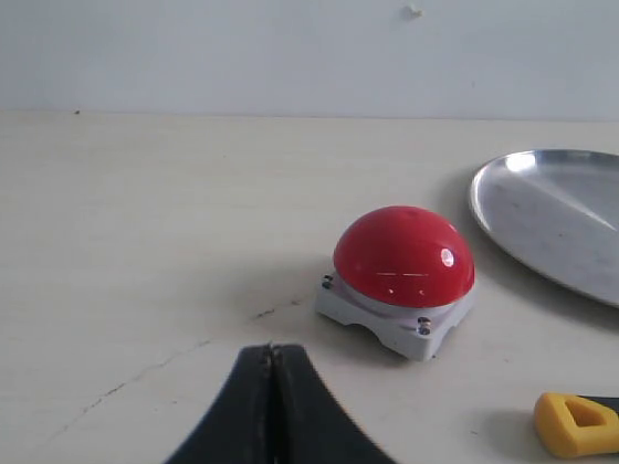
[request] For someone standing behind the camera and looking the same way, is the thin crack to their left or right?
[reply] Left
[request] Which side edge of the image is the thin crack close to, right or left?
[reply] Left
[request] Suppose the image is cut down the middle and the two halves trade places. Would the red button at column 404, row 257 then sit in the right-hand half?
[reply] No
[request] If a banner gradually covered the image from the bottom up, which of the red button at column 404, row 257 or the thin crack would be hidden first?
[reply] The thin crack
